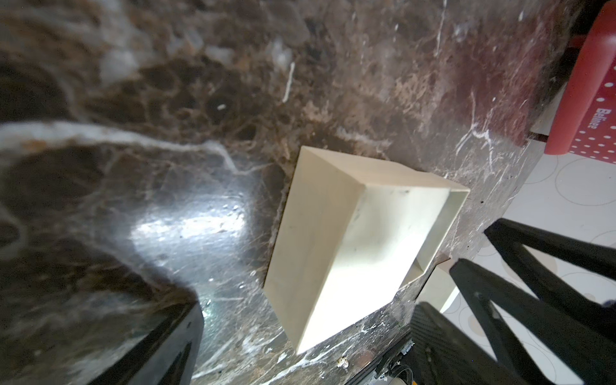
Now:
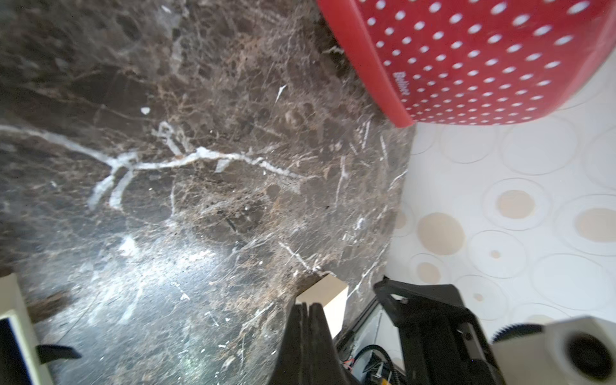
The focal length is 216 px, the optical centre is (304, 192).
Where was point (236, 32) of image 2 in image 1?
[535, 59]
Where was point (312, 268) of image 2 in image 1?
[451, 247]
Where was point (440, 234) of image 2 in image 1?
hidden
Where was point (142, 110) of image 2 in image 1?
[491, 100]
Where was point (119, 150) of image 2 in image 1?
[475, 121]
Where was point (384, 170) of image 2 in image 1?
[510, 188]
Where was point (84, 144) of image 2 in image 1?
[473, 113]
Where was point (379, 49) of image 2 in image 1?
[602, 89]
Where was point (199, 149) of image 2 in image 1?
[485, 132]
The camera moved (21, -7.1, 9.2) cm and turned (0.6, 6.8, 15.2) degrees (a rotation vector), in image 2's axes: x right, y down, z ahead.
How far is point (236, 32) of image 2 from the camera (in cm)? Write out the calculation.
Match in image 1: (535, 59)
Lens distortion: small, but non-square pixels can throw off triangulation
Depth ≈ 14.8 cm
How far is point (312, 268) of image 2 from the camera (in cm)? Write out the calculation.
Match in image 1: (451, 247)
Lens distortion: small
Corrected for the turn = (451, 247) rotated by (-0.6, -6.8, -15.2) degrees = (425, 211)
Parallax in x = 425 − 312 = 113 px
Pixels from centre = 425 − 304 = 121 px
Depth = (focal length × move right − pixels from centre × move ahead) ÷ parallax = (216 × 21 − 121 × 9.2) ÷ 113 = (4536 − 1113.2) ÷ 113 = 3422.8 ÷ 113 = 30.3 cm
